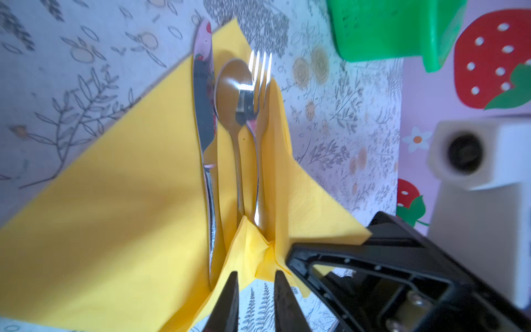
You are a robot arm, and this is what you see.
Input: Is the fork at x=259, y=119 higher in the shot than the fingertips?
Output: Yep.
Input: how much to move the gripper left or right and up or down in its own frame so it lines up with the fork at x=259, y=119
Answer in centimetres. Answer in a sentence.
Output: In the gripper's own frame, pointing the fingers straight at the fork at x=259, y=119 calls for a shift of 0.3 cm right and 5.5 cm up.
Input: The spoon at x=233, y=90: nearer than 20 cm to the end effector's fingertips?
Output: yep
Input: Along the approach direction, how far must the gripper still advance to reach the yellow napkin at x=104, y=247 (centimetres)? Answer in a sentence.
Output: Along the gripper's pointing direction, the yellow napkin at x=104, y=247 lies ahead of the fingertips by 1.3 cm.
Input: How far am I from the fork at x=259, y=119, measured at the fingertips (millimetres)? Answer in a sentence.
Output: The straight-line distance between the gripper tips and the fork at x=259, y=119 is 118 mm.
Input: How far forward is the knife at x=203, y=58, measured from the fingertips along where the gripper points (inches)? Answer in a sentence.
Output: Along the tool axis, the knife at x=203, y=58 sits beyond the tool tip by 3.4 in.
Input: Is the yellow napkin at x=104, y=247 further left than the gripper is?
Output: yep
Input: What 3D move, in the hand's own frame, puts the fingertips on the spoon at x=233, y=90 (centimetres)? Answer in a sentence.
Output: In the end effector's own frame, reaching the spoon at x=233, y=90 takes a move of 1.7 cm left, 7.8 cm up and 8.9 cm forward.
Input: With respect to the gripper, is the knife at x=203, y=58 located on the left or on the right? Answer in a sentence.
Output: With respect to the fingers, the knife at x=203, y=58 is located on the left.
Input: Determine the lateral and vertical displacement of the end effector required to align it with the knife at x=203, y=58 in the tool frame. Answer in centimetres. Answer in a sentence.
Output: In the tool frame, pointing the fingers straight at the knife at x=203, y=58 calls for a shift of 3.6 cm left and 9.7 cm up.
